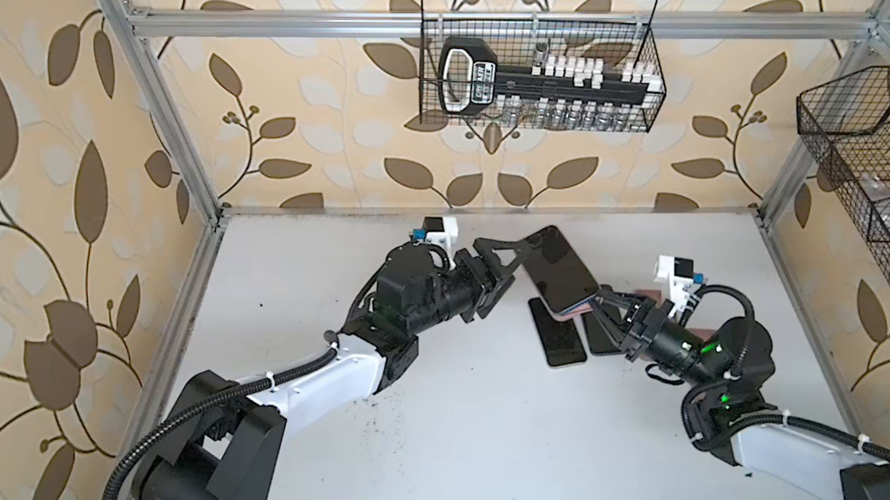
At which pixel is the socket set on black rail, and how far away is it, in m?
(557, 86), 0.838 m
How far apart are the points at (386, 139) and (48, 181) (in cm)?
55.0
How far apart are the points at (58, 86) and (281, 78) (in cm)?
33.6
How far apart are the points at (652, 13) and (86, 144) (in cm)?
87.6
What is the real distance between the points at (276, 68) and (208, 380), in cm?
68.5
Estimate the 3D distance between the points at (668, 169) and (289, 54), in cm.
75.4
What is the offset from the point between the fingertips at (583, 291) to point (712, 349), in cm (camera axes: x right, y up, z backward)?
11.3, -6.0, 13.2
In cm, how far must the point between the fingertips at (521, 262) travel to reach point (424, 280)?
19.4
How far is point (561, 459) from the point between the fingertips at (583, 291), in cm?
28.7
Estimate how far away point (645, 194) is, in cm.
122.5
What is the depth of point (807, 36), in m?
0.97
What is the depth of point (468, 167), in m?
1.17
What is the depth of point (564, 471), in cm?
88.4
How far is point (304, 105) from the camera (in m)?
1.07
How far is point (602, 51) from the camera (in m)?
0.95
